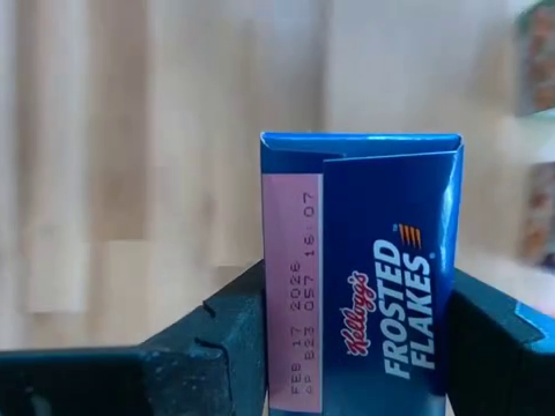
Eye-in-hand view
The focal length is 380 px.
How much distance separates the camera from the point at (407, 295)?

about 80 millimeters

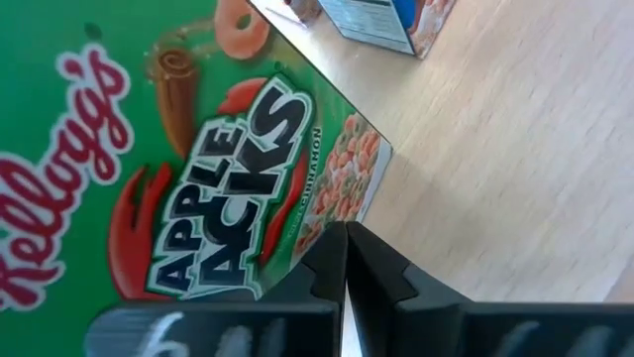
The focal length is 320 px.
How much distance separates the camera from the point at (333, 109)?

about 92 millimeters

